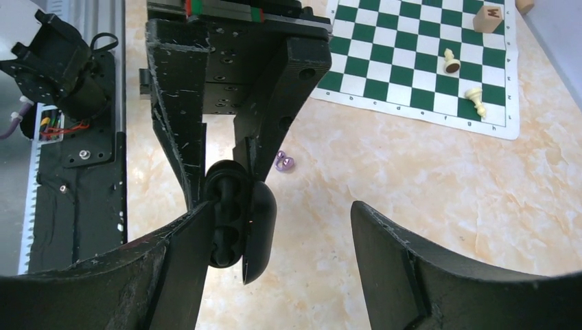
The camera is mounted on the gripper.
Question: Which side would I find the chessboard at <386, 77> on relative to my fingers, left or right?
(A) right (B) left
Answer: A

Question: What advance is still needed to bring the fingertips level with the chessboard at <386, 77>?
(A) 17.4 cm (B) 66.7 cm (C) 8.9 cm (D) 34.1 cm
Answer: D

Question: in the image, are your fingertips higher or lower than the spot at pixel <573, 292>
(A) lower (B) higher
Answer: B

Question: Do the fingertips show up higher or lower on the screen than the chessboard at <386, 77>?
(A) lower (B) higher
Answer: A

